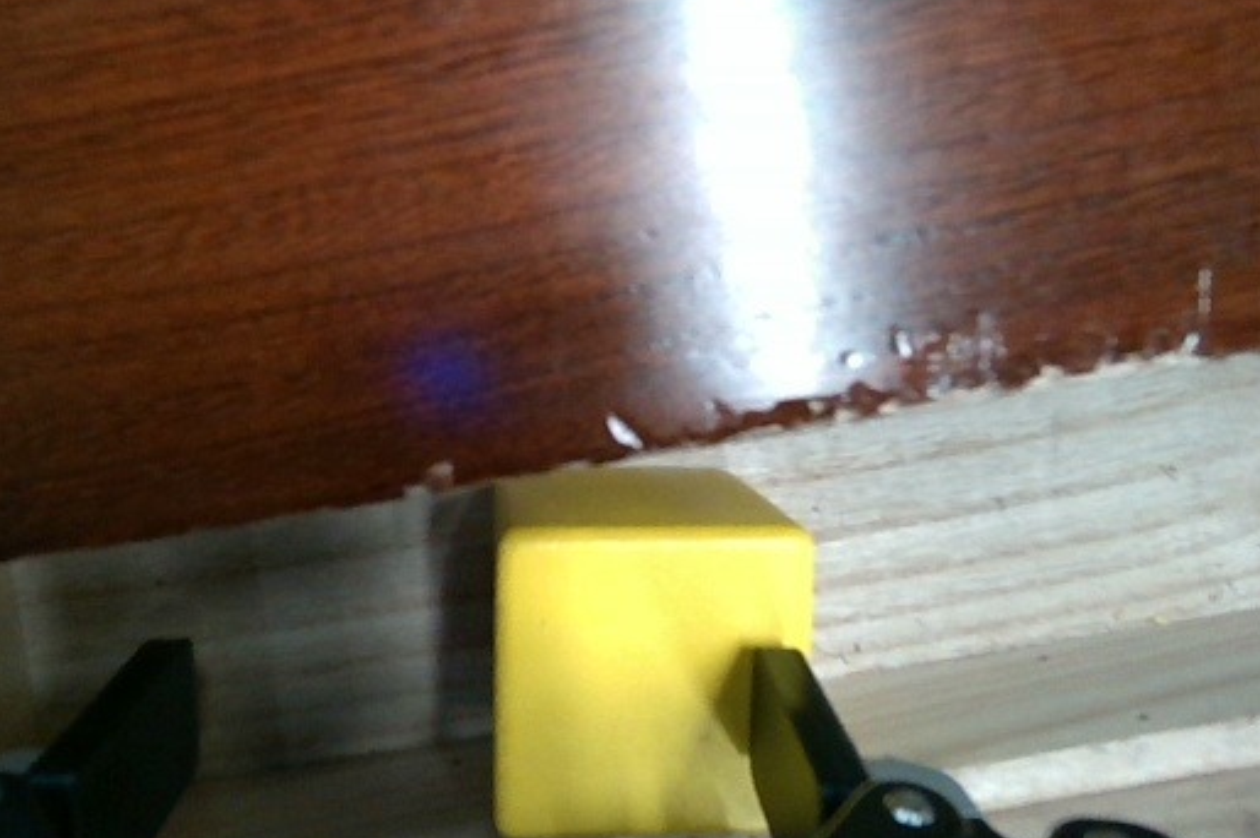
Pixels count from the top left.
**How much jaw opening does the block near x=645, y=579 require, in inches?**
1.5 in.

